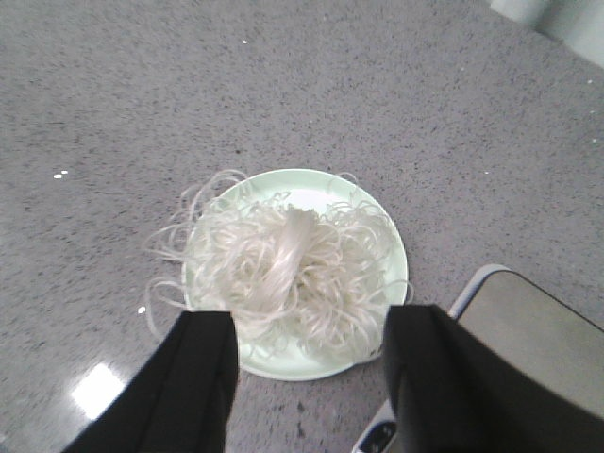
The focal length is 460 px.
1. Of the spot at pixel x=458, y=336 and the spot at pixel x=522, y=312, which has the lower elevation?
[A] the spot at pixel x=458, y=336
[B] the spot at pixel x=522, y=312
[B] the spot at pixel x=522, y=312
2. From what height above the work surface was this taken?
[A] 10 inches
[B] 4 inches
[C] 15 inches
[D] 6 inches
[C] 15 inches
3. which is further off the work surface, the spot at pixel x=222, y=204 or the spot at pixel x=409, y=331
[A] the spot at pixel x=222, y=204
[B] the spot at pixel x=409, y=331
[B] the spot at pixel x=409, y=331
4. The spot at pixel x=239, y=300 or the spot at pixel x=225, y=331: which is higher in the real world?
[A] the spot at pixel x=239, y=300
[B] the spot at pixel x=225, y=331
[B] the spot at pixel x=225, y=331
